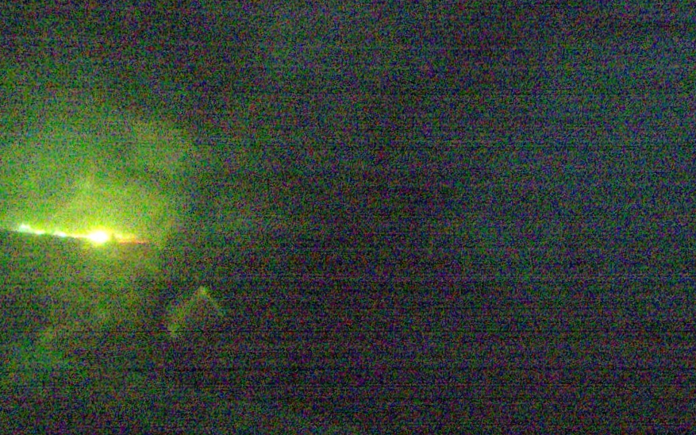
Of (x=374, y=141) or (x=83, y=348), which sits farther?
(x=83, y=348)

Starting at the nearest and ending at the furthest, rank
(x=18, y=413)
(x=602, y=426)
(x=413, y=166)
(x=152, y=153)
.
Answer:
(x=413, y=166), (x=152, y=153), (x=18, y=413), (x=602, y=426)

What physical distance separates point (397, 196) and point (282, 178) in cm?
135

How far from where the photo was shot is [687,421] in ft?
83.6

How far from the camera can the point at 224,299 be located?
785 cm

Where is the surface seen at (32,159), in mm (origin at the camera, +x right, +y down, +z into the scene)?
(-5093, -863, 14268)

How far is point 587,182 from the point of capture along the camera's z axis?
826 cm

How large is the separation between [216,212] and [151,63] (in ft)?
5.38

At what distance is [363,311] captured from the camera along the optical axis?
740 cm

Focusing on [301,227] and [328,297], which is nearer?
[328,297]

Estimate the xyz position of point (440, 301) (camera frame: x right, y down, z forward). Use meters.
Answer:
(1.01, 0.87, 8.42)

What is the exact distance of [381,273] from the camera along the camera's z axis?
312 inches

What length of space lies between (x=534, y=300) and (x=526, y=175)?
4.24 ft

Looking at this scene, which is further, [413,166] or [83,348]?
[83,348]

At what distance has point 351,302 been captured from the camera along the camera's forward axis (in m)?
8.00

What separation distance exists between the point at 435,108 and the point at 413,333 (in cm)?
229

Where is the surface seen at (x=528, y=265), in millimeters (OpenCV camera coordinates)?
(1927, 481, 8163)

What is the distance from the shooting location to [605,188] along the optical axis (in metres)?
8.46

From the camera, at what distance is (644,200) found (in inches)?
269

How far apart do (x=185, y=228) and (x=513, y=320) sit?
12.9ft

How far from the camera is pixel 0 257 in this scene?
541 inches

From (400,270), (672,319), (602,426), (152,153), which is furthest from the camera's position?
(602,426)

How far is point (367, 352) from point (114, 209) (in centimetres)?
392
